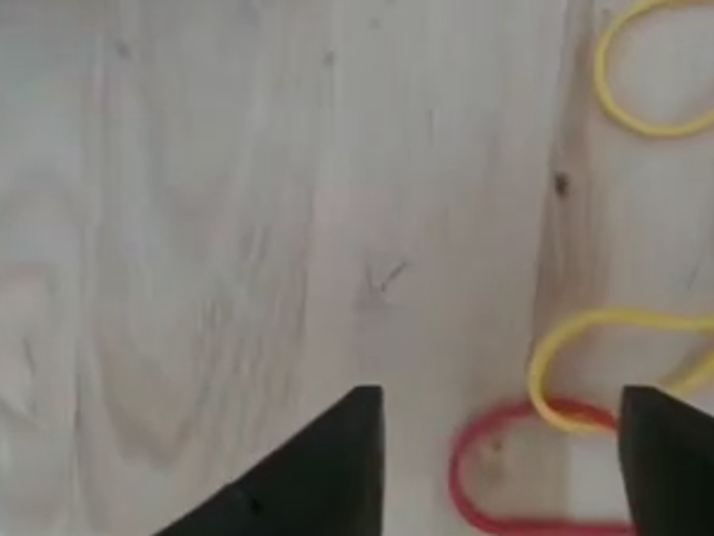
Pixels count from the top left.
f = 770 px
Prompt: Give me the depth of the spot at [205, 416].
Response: ~7 in

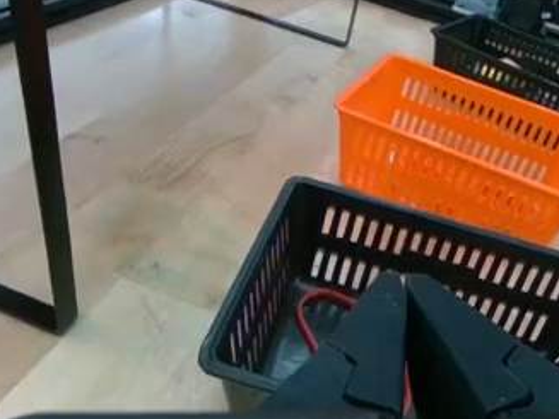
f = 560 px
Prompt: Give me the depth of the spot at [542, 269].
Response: ~9 in

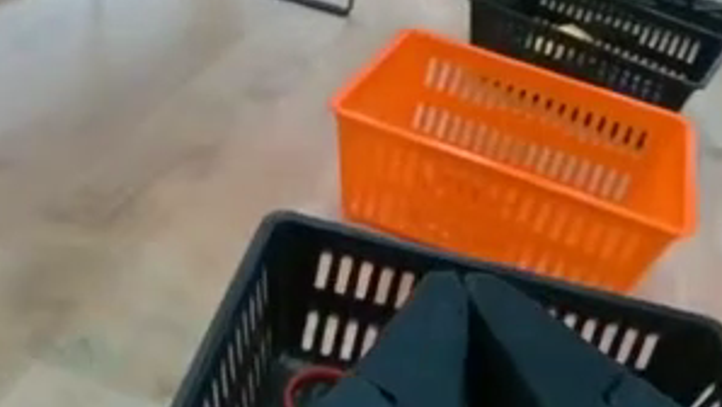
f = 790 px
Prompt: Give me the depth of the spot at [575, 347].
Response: ~3 in

